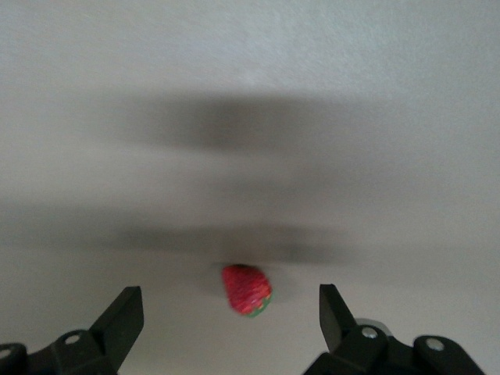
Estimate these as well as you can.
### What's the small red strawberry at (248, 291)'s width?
I'd say 3.2 cm.

